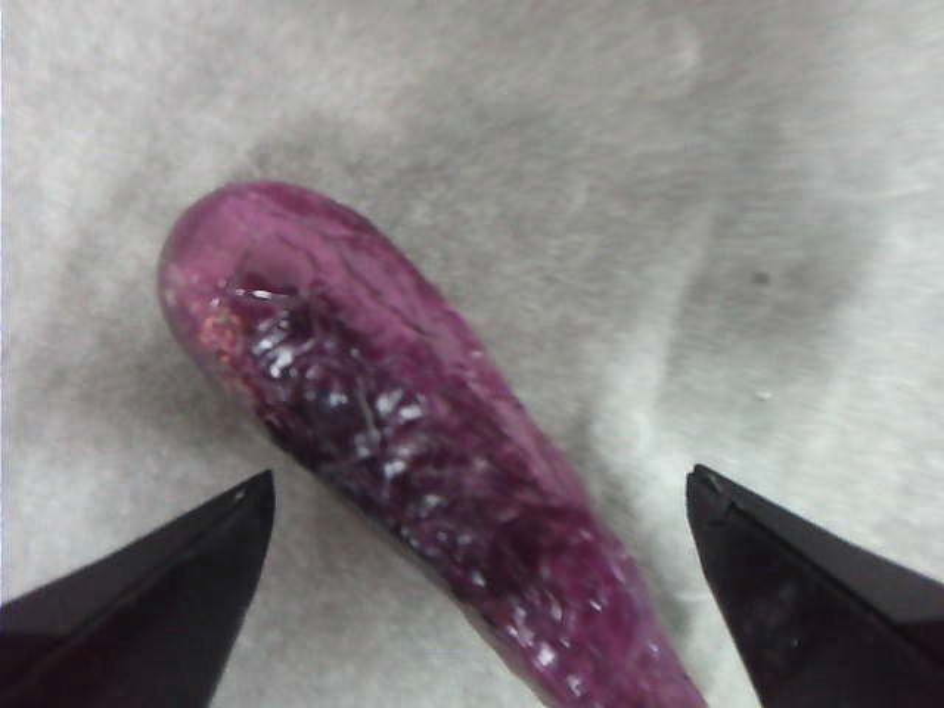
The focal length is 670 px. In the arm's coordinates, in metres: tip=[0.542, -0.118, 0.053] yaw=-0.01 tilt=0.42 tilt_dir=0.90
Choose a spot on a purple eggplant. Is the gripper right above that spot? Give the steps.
Purple eggplant: at (289, 298)
Going straight down, the gripper lands at: (482, 490)
Error right in the image ≈ -0.036 m
Error up in the image ≈ 0.038 m
Image right, in the arm's axes = (cos(yaw), sin(yaw)) = (cos(-0.01), sin(-0.01)) = (1.000, -0.010)
Image up, in the arm's axes = (-sin(yaw), cos(yaw)) = (0.010, 1.000)
Move = error right * image right + error up * image up = -0.036 * (1.000, -0.010) + 0.038 * (0.010, 1.000) = (-0.036, 0.038) m
Target = tip + move = (0.542, -0.118) + (-0.036, 0.038) = (0.506, -0.080) m
Distance to move = sqrt((-0.036)^2 + 0.038^2) = 0.052 m
Lined up (within 0.02 m)? 0.052 >= 0.02, so no
